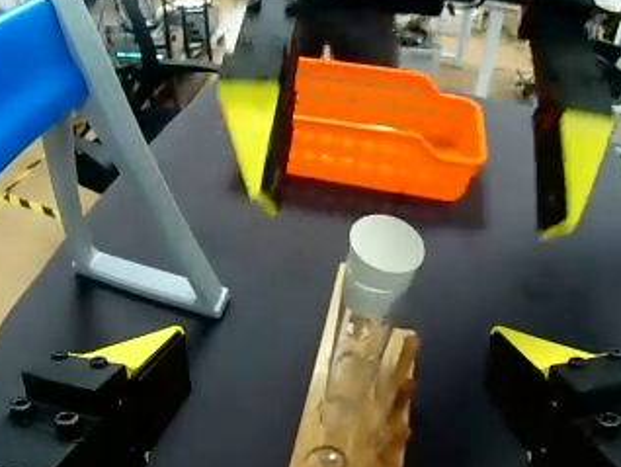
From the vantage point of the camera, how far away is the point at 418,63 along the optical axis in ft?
7.495

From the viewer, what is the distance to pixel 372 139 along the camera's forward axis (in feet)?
1.326

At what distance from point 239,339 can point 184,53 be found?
2.541 m

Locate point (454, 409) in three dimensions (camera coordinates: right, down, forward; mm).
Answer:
(106, 138, 285)

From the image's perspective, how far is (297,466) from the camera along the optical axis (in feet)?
0.610

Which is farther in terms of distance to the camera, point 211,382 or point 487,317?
point 487,317

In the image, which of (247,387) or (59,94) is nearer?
(59,94)

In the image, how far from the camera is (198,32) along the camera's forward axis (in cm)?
251.4

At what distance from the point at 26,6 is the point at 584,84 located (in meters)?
0.259

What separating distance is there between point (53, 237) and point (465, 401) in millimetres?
1634

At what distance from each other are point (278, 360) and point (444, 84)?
8.342 feet

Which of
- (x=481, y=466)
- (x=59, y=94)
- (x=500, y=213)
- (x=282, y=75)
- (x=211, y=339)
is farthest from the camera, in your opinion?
(x=500, y=213)

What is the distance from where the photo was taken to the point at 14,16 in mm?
151

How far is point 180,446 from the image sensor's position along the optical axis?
265mm

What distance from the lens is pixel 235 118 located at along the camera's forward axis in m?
0.129

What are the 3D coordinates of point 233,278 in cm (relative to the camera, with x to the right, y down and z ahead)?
(-7.1, 4.2, 37.7)

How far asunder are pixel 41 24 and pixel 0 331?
0.301 meters

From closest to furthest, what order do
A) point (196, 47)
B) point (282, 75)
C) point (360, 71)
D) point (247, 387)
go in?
1. point (282, 75)
2. point (247, 387)
3. point (360, 71)
4. point (196, 47)

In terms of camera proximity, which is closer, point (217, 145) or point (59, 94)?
point (59, 94)

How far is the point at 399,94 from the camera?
0.504 meters

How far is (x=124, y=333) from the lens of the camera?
0.330m

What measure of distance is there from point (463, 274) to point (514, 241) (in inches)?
3.22

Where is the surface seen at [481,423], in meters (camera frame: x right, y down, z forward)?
(0.126, 0.148, 0.274)
